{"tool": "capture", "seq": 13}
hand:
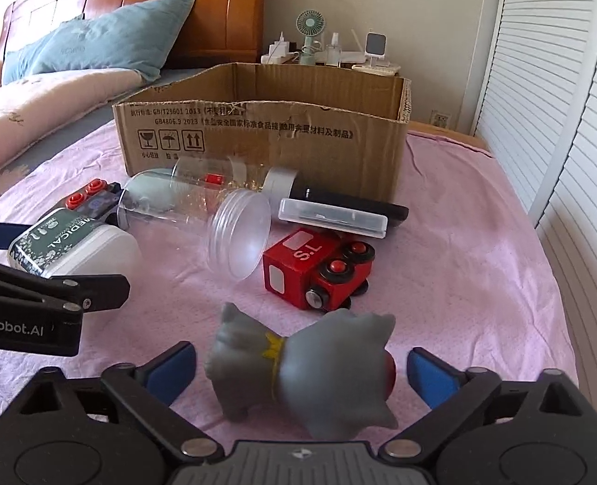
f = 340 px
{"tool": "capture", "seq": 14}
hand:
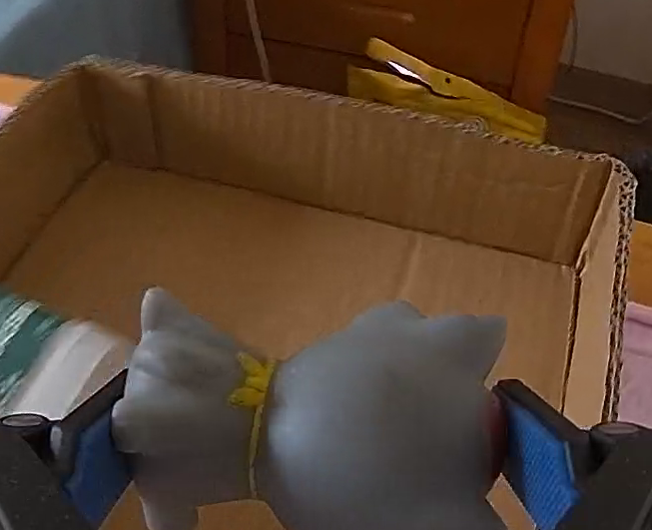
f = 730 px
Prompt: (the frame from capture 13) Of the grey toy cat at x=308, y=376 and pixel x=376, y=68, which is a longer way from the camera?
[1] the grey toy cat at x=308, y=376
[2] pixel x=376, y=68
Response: [2] pixel x=376, y=68

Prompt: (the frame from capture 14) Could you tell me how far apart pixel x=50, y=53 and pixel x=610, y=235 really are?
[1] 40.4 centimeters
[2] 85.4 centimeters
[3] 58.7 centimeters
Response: [3] 58.7 centimeters

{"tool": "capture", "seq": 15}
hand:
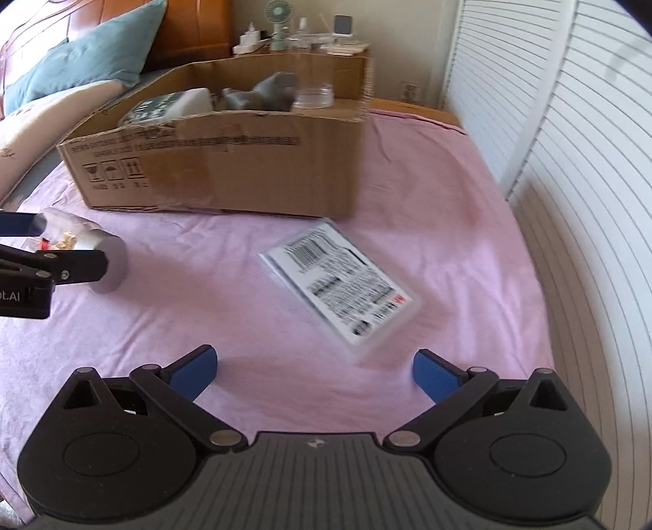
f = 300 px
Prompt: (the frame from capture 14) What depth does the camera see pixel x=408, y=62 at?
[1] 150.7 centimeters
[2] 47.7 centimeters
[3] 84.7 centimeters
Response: [3] 84.7 centimeters

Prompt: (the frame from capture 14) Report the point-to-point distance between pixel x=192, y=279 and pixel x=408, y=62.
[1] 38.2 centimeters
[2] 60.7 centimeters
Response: [2] 60.7 centimeters

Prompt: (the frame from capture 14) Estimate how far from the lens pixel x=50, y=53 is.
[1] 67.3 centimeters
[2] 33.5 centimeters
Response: [1] 67.3 centimeters

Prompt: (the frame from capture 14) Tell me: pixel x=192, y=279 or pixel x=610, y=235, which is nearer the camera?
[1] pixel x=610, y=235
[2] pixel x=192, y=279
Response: [1] pixel x=610, y=235

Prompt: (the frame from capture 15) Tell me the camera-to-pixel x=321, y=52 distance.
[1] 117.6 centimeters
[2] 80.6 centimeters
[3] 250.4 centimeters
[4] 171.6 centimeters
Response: [2] 80.6 centimeters

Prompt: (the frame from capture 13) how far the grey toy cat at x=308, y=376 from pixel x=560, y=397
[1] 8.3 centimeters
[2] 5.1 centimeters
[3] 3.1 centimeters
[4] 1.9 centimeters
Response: [1] 8.3 centimeters

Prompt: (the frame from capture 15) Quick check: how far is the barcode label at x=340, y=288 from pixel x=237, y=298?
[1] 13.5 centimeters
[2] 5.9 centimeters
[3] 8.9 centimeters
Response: [2] 5.9 centimeters

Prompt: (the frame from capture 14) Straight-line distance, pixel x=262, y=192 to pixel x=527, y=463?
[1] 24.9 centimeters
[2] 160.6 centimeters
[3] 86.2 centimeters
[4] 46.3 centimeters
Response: [1] 24.9 centimeters

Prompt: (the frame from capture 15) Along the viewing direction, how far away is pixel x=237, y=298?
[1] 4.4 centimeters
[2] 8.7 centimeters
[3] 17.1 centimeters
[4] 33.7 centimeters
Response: [3] 17.1 centimeters

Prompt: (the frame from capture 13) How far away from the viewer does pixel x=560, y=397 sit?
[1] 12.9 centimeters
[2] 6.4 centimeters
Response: [2] 6.4 centimeters

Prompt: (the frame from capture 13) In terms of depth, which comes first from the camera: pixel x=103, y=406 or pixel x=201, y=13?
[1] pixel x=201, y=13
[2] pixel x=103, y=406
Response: [2] pixel x=103, y=406

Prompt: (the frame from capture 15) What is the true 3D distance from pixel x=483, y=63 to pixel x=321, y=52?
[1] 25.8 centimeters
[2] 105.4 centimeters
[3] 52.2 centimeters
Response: [3] 52.2 centimeters

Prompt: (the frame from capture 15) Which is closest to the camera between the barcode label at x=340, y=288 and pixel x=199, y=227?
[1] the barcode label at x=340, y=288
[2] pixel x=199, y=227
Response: [1] the barcode label at x=340, y=288

